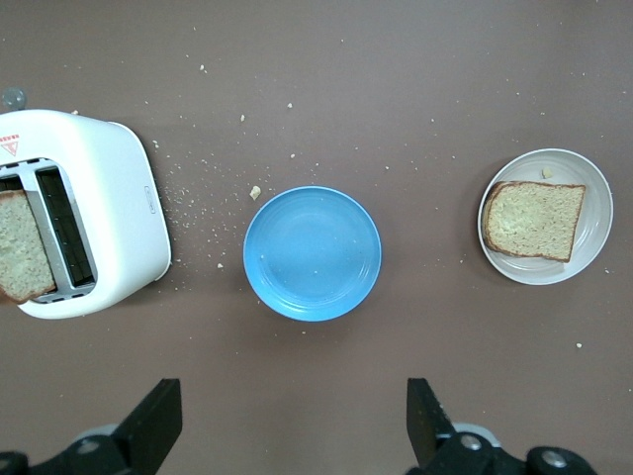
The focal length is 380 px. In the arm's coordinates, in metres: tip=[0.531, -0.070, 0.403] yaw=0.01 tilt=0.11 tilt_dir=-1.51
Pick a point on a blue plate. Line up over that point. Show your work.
Blue plate: pixel (313, 252)
Spot straight below the gripper: (311, 229)
Gap right in the image: about 0.002 m
Gap up in the image: about -0.034 m
Image right, in the arm's axes = (cos(yaw), sin(yaw)) = (cos(0.01), sin(0.01)) = (1.000, 0.010)
Image up, in the arm's axes = (-sin(yaw), cos(yaw)) = (-0.010, 1.000)
Move = gap right * image right + gap up * image up = 0.002 * (1.000, 0.010) + (-0.034) * (-0.010, 1.000) = (0.002, -0.034) m
Target = tip + move = (0.531, -0.070) + (0.002, -0.034) = (0.533, -0.104) m
Distance to move = sqrt(0.002^2 + (-0.034)^2) = 0.034 m
Already lined up (within 0.02 m)? 0.034 >= 0.02, so no
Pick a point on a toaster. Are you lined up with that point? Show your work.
Toaster: pixel (80, 167)
Spot straight below the gripper: (311, 229)
Gap right in the image: about -0.233 m
Gap up in the image: about 0.095 m
Image right, in the arm's axes = (cos(yaw), sin(yaw)) = (cos(0.01), sin(0.01)) = (1.000, 0.010)
Image up, in the arm's axes = (-sin(yaw), cos(yaw)) = (-0.010, 1.000)
Move = gap right * image right + gap up * image up = -0.233 * (1.000, 0.010) + 0.095 * (-0.010, 1.000) = (-0.234, 0.093) m
Target = tip + move = (0.531, -0.070) + (-0.234, 0.093) = (0.297, 0.023) m
Distance to move = sqrt((-0.234)^2 + 0.093^2) = 0.252 m
Lined up (within 0.02 m)? 0.252 >= 0.02, so no
